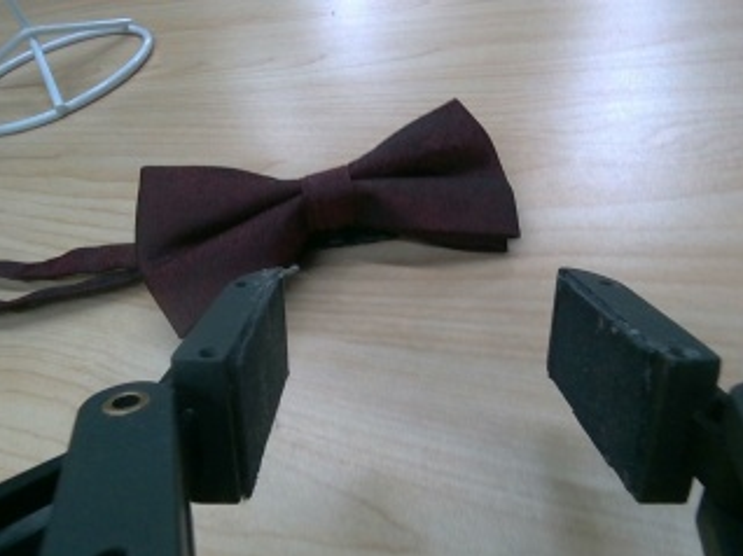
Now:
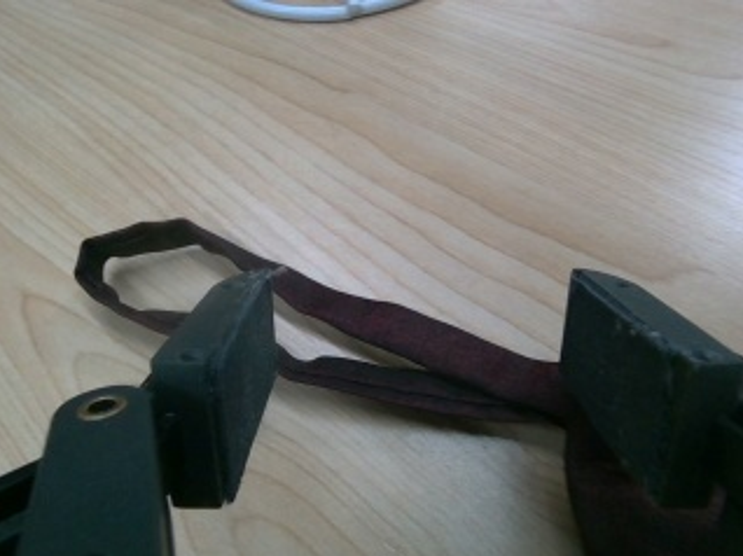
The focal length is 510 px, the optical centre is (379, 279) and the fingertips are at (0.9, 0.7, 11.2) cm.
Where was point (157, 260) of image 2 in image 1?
out of view
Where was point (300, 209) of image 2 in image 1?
[25, 230]
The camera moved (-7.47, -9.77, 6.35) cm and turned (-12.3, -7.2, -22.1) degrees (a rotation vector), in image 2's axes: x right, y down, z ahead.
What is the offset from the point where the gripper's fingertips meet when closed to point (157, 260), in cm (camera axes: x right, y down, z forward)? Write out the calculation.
Match in image 1: out of view, so can't triangulate
Depth by eye ≈ 15.8 cm
Right of the camera = (x - centre x) · depth / focal length = (157 - 379) · 15.8 / 510 = -6.9 cm
Down from the camera = (y - centre y) · depth / focal length = (260 - 279) · 15.8 / 510 = -0.6 cm
Offset = (right, down, depth) - fingertips = (-6.9, -0.6, 15.8) - (0.9, 0.7, 11.2) = (-7.8, -1.3, 4.6) cm
Between the fingers? no
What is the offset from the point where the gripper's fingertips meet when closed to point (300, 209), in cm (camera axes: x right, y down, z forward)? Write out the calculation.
Match in image 1: (25, 230)
Lens distortion: small
With the camera's turn undone = (25, 230) rotated by (12.3, 7.2, 22.1) degrees = (155, 6)
Shift in y = 6 - 209 = -203 px
Pixels from centre = 6 - 279 = -273 px
Depth = (focal length · move down - pixels from centre · move ahead) / shift = (510 · (-9.77) - (-273) · 6.35) / (-203) = (-4982.7 - (-1733.55)) / (-203) = -3249.15 / (-203) = 16.0 cm
Right of the camera = (x - centre x) · depth / focal length = (300 - 379) · 16.0 / 510 = -2.5 cm
Down from the camera = (y - centre y) · depth / focal length = (209 - 279) · 16.0 / 510 = -2.2 cm
Offset = (right, down, depth) - fingertips = (-2.5, -2.2, 16.0) - (0.9, 0.7, 11.2) = (-3.4, -2.9, 4.8) cm
Between the fingers? no
